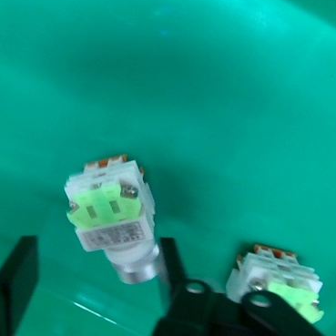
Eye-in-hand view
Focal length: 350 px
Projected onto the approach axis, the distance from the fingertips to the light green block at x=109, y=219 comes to 0.008 meters.
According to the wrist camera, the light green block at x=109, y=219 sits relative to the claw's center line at 0.014 meters up.
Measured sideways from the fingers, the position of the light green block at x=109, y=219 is 0.005 meters to the right.
